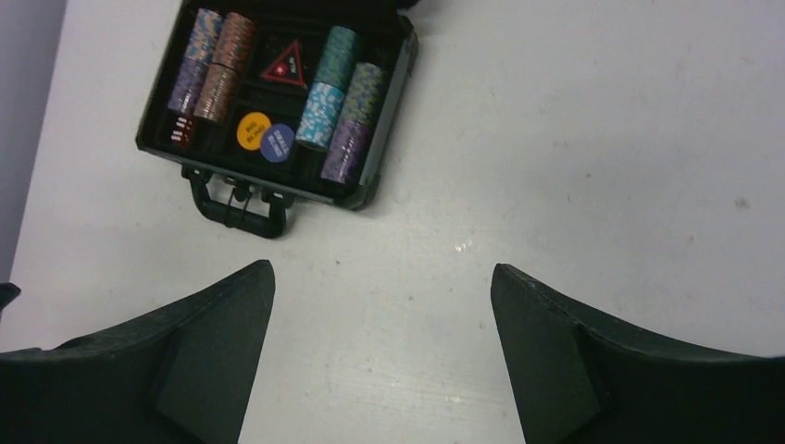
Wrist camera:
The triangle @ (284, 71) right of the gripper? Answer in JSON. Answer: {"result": false}
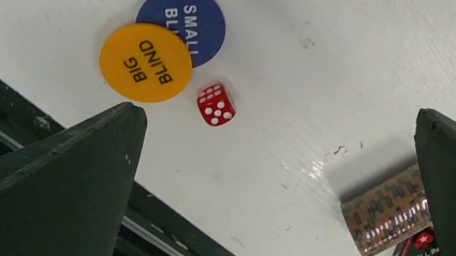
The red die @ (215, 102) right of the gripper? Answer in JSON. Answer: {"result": false}
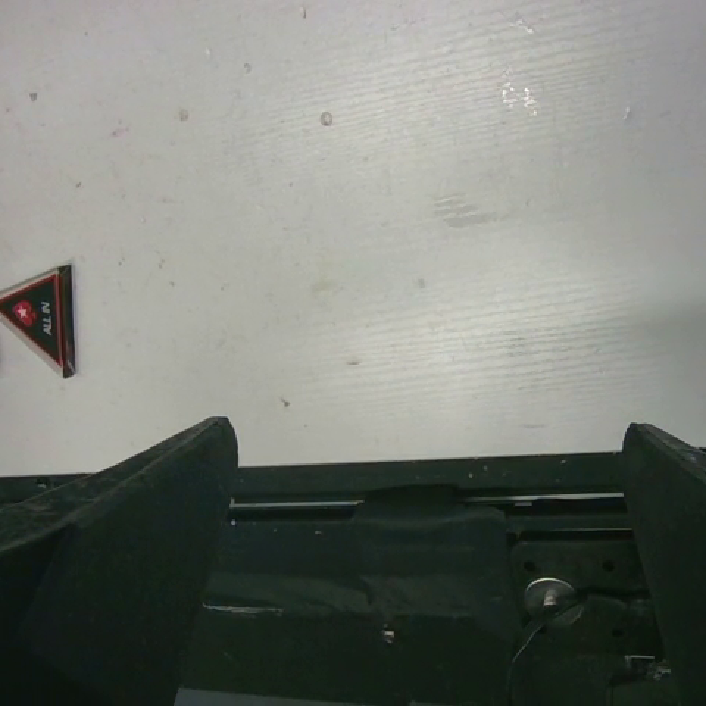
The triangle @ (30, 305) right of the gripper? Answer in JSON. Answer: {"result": false}
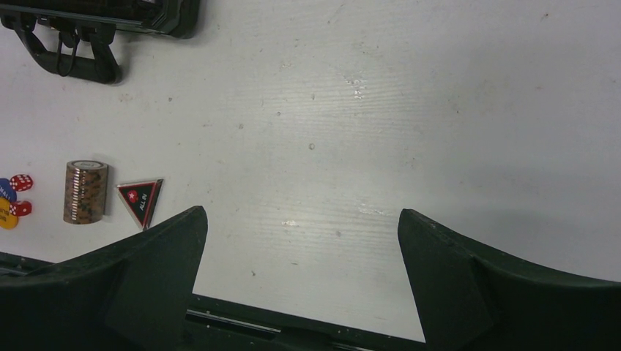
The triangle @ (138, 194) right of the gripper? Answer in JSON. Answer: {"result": false}
